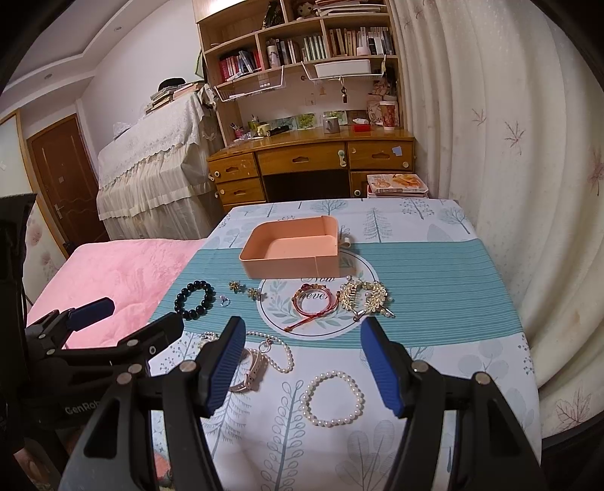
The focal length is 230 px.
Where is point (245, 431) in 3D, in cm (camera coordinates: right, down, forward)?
(-7.1, 21.2, 22.3)

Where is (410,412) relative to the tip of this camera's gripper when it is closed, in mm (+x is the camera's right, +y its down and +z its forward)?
(36, 16, -68)

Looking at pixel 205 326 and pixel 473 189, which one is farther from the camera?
pixel 473 189

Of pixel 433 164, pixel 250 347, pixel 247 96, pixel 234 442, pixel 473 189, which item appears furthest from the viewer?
pixel 247 96

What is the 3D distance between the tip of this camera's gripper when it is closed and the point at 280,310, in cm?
24.4

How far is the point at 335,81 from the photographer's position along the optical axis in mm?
1176

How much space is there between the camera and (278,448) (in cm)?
20.2

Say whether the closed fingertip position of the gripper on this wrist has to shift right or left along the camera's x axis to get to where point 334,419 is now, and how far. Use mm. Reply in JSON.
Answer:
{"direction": "right", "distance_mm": 36}

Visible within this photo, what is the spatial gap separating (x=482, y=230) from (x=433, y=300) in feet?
0.844

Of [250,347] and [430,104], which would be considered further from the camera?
[430,104]

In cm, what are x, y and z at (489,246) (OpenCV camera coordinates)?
(39.0, -2.9, 36.6)

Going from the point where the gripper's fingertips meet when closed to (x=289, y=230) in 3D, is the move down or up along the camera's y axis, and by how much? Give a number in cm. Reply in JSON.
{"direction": "up", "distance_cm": 10.0}

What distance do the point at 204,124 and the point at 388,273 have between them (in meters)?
1.480

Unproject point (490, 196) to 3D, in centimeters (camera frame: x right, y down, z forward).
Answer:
(43.1, -14.6, 38.8)

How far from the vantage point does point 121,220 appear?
5.306ft

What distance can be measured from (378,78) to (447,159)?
2.894ft

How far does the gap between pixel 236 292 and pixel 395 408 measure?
1.249 ft

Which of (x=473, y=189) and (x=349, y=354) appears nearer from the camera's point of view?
(x=349, y=354)

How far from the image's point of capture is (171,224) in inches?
59.32

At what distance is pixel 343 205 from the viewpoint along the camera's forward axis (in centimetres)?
58.2

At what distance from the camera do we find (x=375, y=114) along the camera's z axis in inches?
46.05

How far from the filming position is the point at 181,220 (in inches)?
57.56

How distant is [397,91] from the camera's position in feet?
3.300

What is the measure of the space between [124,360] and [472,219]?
0.718 m

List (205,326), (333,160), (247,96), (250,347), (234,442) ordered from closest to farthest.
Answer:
(234,442)
(250,347)
(205,326)
(333,160)
(247,96)

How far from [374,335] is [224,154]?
134.1cm

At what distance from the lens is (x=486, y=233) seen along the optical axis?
37.8 cm
